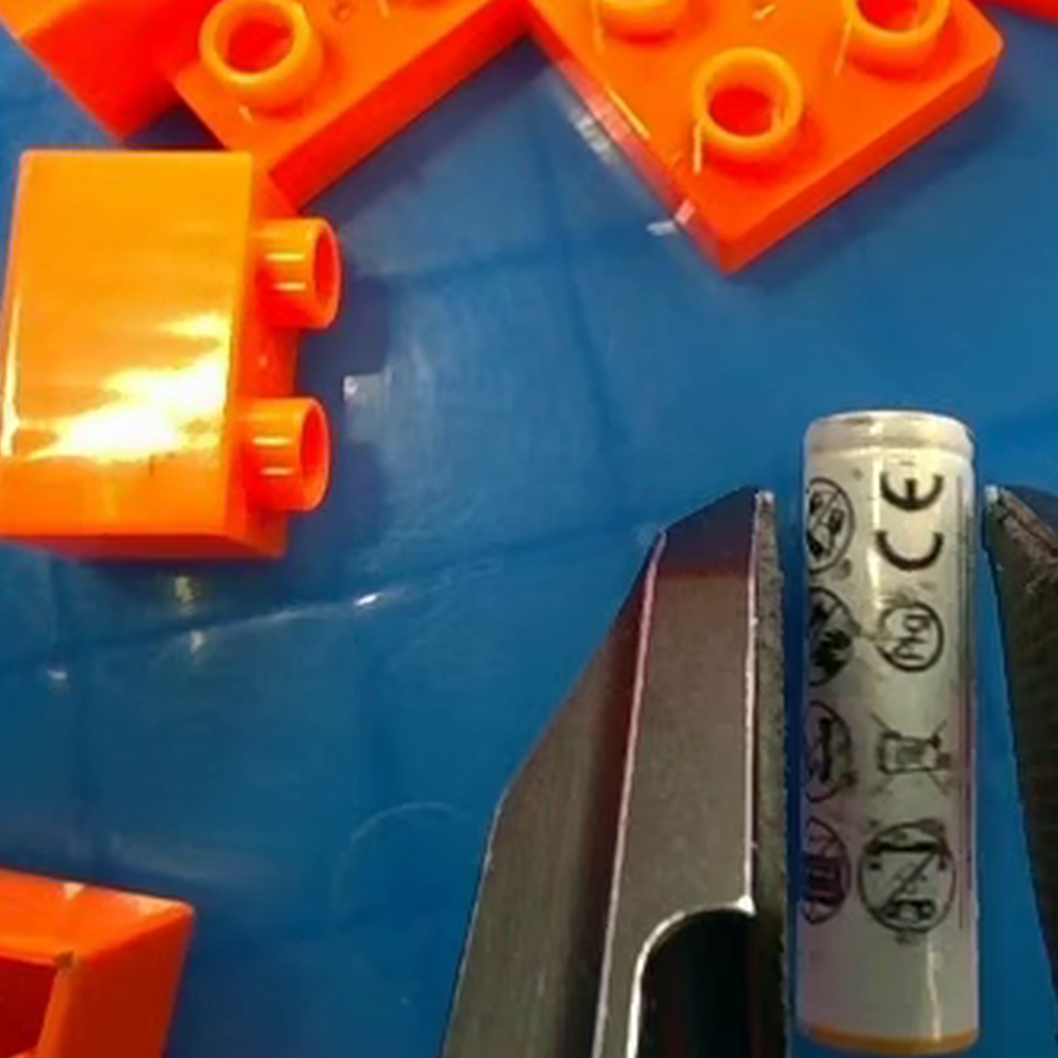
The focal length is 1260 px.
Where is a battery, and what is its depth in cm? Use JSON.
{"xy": [890, 715], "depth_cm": 9.9}
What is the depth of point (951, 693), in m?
0.100
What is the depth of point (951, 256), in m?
0.127
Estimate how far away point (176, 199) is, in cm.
10.9
